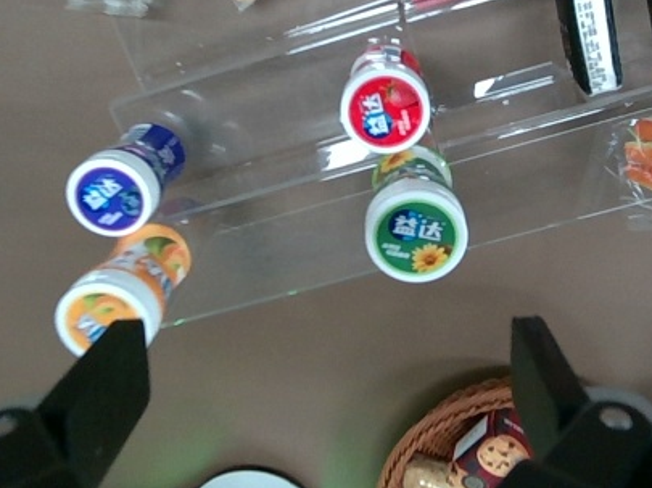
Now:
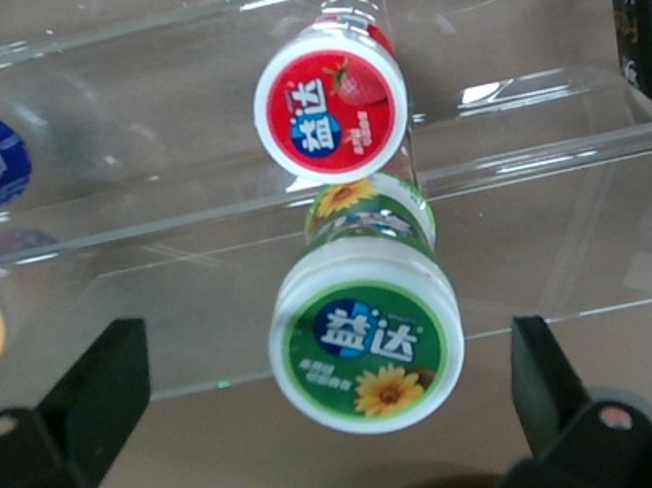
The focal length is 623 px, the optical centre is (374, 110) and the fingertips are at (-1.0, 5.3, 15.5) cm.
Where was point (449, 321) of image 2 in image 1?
[459, 219]
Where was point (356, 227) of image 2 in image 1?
[405, 175]
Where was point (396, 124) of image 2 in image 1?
[424, 116]
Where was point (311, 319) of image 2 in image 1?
[387, 221]
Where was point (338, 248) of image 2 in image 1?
[398, 185]
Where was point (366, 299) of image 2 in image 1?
[415, 209]
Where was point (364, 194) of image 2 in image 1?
[408, 158]
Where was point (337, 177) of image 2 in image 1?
[391, 149]
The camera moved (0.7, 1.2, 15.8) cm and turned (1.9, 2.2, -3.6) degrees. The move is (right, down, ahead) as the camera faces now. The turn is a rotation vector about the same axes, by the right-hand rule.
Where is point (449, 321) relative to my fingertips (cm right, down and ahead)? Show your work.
Same point in image 1: (459, 219)
Lens distortion: small
Corrected for the turn = (459, 219) rotated by (-1.9, -2.2, 3.6) degrees = (428, 244)
Parallax in y = 244 - 321 = -77 px
Pixels from centre = 244 - 110 = 134 px
Depth = (focal length * move down - pixels from centre * move ahead) / parallax = (623 * 1.2 - 134 * 15.8) / (-77) = (747.6 - 2117.2) / (-77) = -1369.6 / (-77) = 17.8 cm
Right of the camera = (x - centre x) * depth / focal length = (449 - 374) * 17.8 / 623 = 2.1 cm
Down from the camera = (y - centre y) * depth / focal length = (321 - 110) * 17.8 / 623 = 6.0 cm
Offset = (right, down, depth) - fingertips = (2.1, 6.0, 17.8) - (-1.0, 5.3, 15.5) = (3.1, 0.7, 2.3) cm
Would closing now pinch that exact spot? no
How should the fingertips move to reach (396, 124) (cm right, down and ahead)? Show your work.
Same point in image 1: (424, 116)
Lens distortion: small, but the point shifts too little to triangulate reliably
Depth by eye ≈ 22.1 cm
Right of the camera = (x - centre x) * depth / focal length = (396 - 374) * 22.1 / 623 = 0.8 cm
Down from the camera = (y - centre y) * depth / focal length = (124 - 110) * 22.1 / 623 = 0.5 cm
Offset = (right, down, depth) - fingertips = (0.8, 0.5, 22.1) - (-1.0, 5.3, 15.5) = (1.8, -4.8, 6.6) cm
Would closing now pinch that exact spot? no
